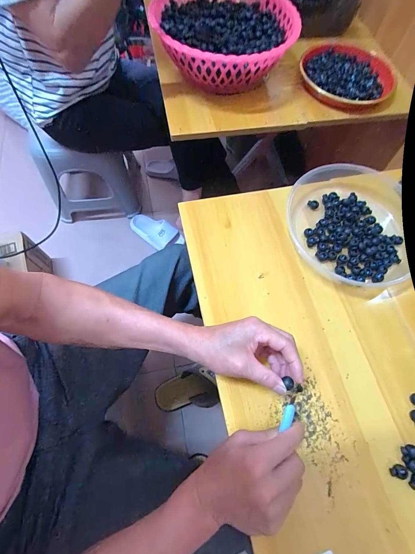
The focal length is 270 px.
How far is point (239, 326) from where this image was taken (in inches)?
12.81

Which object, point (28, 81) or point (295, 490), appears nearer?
point (295, 490)

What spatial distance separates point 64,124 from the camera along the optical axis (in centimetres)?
72.6

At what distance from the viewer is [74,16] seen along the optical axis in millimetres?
514

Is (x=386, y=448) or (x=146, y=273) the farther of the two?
(x=146, y=273)

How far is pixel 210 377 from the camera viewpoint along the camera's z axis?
30.86 inches

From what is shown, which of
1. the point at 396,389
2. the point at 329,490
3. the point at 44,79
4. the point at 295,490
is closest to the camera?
the point at 295,490

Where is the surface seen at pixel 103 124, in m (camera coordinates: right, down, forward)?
(-0.284, -0.415, 0.740)

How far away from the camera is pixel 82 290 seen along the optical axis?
14.11 inches

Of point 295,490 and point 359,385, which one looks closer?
point 295,490

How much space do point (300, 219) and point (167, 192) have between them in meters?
0.759

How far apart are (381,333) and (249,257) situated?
0.228 metres

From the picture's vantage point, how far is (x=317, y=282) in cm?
42.8

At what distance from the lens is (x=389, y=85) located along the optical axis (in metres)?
0.627

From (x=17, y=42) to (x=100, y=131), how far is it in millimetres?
233

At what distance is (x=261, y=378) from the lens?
12.41 inches

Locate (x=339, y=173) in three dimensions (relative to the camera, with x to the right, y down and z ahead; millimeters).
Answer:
(249, -195, 512)

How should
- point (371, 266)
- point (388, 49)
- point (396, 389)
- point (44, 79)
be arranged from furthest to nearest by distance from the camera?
1. point (388, 49)
2. point (44, 79)
3. point (371, 266)
4. point (396, 389)

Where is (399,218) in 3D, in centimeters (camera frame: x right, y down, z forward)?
(33.4, -10.1, 47.1)

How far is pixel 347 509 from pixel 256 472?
0.144 meters

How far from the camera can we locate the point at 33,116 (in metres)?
0.663

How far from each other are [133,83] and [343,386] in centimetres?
79.8

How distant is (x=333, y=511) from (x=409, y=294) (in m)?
0.318
